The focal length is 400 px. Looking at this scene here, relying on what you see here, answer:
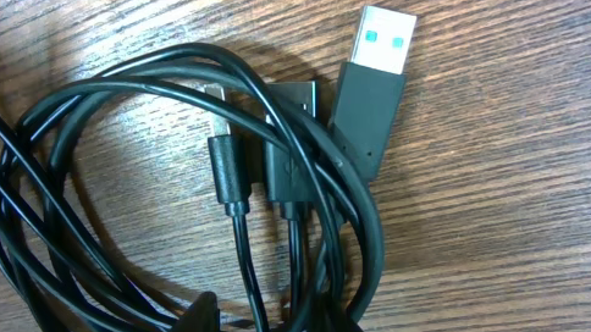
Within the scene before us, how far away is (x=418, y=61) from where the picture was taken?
0.095m

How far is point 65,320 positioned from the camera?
12.7 cm

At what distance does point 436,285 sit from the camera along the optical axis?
107 millimetres

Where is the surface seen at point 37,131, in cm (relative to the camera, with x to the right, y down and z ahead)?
(-7.2, -1.0, 10.5)

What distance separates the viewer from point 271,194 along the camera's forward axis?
0.310ft

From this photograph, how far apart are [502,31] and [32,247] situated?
14.6 centimetres

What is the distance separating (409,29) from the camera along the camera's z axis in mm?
89

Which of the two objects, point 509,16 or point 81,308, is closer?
point 509,16

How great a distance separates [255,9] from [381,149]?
4.6 cm

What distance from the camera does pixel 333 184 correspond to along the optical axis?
91 millimetres

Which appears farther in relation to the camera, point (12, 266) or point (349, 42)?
point (12, 266)

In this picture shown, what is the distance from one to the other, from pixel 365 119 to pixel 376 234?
2.7 centimetres

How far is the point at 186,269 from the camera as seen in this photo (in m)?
0.117

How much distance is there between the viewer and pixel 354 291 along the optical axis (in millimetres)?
110

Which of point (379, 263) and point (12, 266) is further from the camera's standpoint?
point (12, 266)

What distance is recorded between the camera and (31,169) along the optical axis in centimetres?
10.5

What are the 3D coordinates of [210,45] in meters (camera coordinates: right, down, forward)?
(-0.019, -0.027, 0.088)

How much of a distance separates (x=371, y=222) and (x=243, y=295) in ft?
0.157

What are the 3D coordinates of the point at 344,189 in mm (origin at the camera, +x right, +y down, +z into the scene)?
(11, 5, 92)

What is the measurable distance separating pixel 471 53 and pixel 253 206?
0.216 feet

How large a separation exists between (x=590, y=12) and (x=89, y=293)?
151 millimetres
